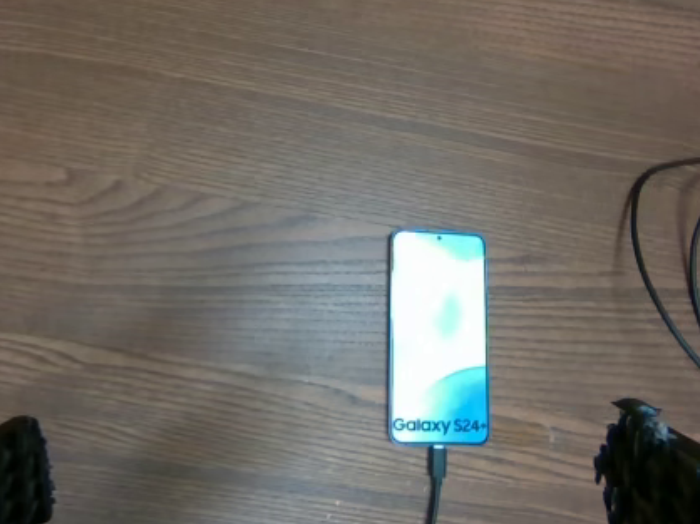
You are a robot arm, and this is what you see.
Q: Under 560 mm from my fingertips to the phone? Return a boolean.
A: true
